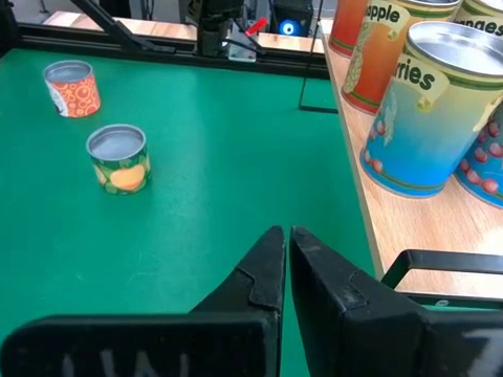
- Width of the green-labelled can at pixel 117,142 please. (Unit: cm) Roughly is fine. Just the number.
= 6
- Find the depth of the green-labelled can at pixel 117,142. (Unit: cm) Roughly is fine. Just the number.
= 39
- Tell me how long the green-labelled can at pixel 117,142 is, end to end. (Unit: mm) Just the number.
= 83
